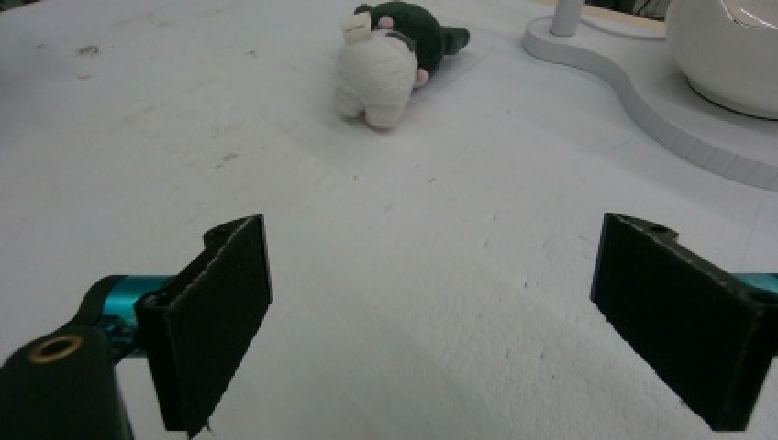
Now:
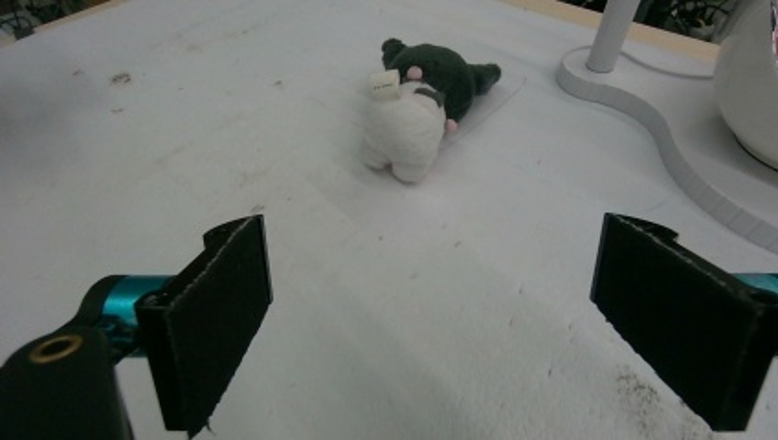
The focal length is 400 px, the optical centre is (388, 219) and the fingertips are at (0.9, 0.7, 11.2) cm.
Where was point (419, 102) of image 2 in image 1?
[391, 43]
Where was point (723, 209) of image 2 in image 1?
[681, 142]
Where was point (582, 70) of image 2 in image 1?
[546, 35]
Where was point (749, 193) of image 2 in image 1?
[705, 128]
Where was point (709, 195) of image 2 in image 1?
[667, 131]
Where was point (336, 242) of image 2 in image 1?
[310, 182]
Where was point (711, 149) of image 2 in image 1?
[669, 96]
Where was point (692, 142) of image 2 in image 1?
[652, 90]
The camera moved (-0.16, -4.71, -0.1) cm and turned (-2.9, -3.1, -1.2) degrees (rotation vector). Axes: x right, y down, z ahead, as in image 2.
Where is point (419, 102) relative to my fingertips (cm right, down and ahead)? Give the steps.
Same point in image 1: (391, 43)
Lens distortion: small
Corrected for the turn = (391, 43) rotated by (2.9, 3.1, 1.2) degrees = (417, 18)
Disparity in y = 18 - 102 = -84 px
Pixels from centre = 18 - 219 = -201 px
Depth = (focal length · move down - pixels from centre · move ahead) / disparity = (400 · (-4.71) - (-201) · (-0.1)) / (-84) = (-1884 - 20.1) / (-84) = -1904.1 / (-84) = 22.7 cm
Right of the camera = (x - centre x) · depth / focal length = (419 - 388) · 22.7 / 400 = 1.8 cm
Down from the camera = (y - centre y) · depth / focal length = (102 - 219) · 22.7 / 400 = -6.6 cm
From the fingertips = (right, down, depth) - fingertips = (1.8, -6.6, 22.7) - (0.9, 0.7, 11.2) = (0.9, -7.3, 11.5) cm
Between the fingers? no
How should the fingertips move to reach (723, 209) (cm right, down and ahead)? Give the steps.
Same point in image 1: (681, 142)
Lens distortion: small
Corrected for the turn = (681, 142) rotated by (2.9, 3.1, 1.2) degrees = (721, 124)
Disparity in y = 124 - 209 = -85 px
Pixels from centre = 124 - 219 = -95 px
Depth = (focal length · move down - pixels from centre · move ahead) / disparity = (400 · (-4.71) - (-95) · (-0.1)) / (-85) = (-1884 - 9.5) / (-85) = -1893.5 / (-85) = 22.3 cm
Right of the camera ≈ 18.9 cm
Down from the camera ≈ -0.5 cm
From the fingertips = (right, down, depth) - fingertips = (18.9, -0.5, 22.3) - (0.9, 0.7, 11.2) = (18.0, -1.2, 11.1) cm
Between the fingers? no
